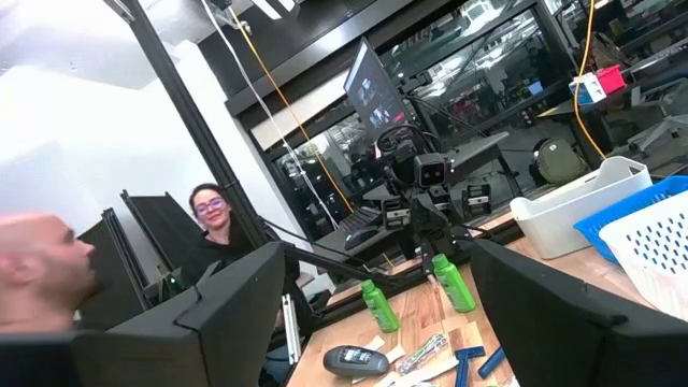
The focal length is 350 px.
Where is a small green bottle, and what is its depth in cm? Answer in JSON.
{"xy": [373, 297], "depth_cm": 61.2}
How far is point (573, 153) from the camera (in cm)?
326.7
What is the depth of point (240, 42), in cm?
357.7
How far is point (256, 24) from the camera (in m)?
3.534
